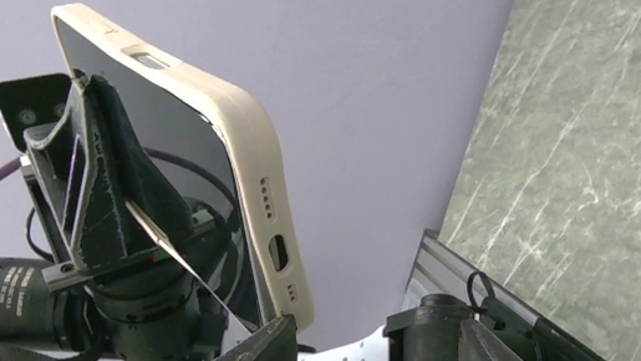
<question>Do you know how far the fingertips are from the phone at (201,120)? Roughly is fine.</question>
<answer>7 centimeters</answer>
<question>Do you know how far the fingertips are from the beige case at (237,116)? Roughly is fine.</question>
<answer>7 centimeters</answer>
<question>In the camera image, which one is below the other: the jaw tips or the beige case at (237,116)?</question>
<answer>the jaw tips</answer>
